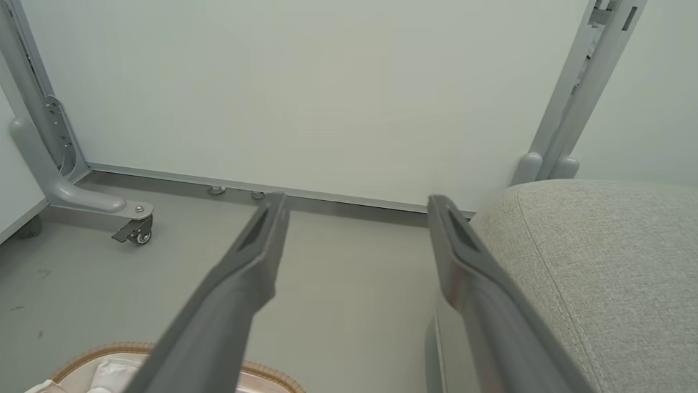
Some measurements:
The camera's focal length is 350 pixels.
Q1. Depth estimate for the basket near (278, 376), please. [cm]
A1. 39.0 centimetres.

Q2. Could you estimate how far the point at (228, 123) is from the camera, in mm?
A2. 684 millimetres.

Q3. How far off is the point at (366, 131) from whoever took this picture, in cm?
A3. 66.3 centimetres.

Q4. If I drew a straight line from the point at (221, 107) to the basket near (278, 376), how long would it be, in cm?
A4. 49.1 centimetres.

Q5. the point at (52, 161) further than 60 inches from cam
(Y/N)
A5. N.

